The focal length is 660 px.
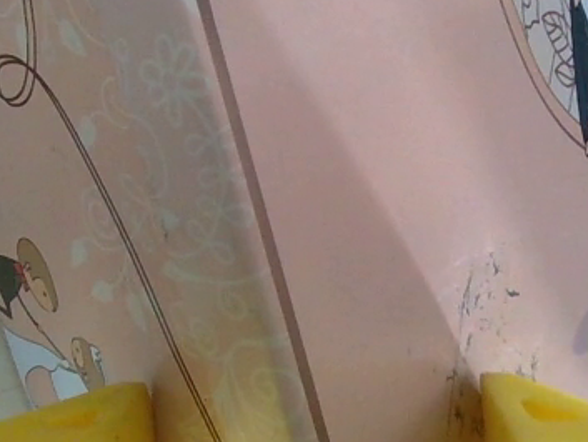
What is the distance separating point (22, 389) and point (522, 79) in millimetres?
109

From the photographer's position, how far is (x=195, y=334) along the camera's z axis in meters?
0.081

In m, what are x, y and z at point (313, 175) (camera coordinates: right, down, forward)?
(0.002, -0.005, 0.075)

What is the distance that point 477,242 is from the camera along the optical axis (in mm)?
96

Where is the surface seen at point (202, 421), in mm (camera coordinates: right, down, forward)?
(-12, 26, 87)

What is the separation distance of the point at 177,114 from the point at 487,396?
5.3 centimetres

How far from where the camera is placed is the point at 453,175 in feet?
0.305

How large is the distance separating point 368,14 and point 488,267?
0.042 m

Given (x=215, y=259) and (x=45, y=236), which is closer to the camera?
(x=215, y=259)

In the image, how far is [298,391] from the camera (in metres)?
0.074

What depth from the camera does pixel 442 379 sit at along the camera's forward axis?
0.090 metres

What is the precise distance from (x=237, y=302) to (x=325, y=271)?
0.035ft

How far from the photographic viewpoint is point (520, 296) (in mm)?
104

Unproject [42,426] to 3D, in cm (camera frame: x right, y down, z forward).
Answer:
(-2.9, 2.4, 7.8)

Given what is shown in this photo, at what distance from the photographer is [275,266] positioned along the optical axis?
0.233 ft

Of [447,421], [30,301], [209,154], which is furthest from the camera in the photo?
[30,301]

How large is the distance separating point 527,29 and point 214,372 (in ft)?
0.249

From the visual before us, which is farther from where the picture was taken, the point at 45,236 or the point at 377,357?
the point at 45,236

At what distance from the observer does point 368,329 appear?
0.262ft

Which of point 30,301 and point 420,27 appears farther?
point 30,301

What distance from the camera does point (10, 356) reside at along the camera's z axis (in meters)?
0.128

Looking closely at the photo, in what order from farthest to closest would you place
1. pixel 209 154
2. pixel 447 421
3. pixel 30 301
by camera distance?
pixel 30 301 > pixel 447 421 > pixel 209 154
